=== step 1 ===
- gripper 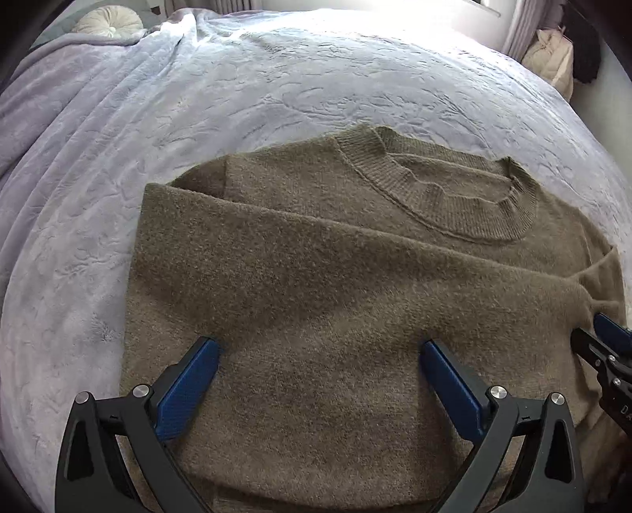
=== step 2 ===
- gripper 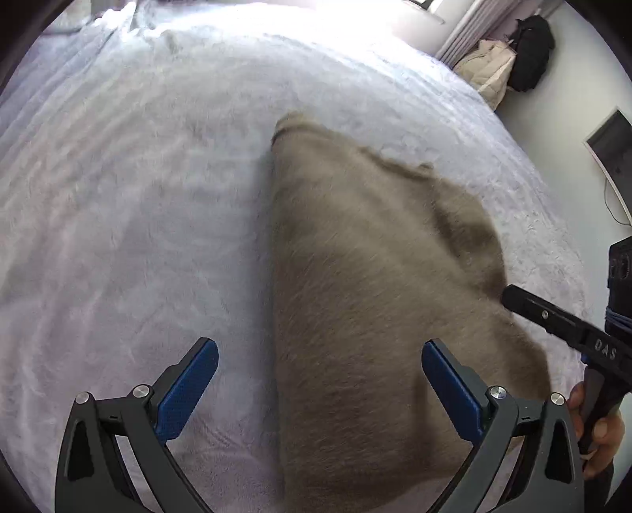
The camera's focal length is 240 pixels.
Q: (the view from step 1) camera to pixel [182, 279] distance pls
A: That's 0.104 m.
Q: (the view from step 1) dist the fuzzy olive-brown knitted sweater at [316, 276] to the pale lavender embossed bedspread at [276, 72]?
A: Looks like 0.287 m.
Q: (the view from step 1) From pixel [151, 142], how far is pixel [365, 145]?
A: Around 0.202 m.
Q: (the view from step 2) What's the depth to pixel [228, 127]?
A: Estimated at 0.195 m.
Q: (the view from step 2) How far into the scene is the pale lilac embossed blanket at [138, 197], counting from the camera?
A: Around 0.145 m.
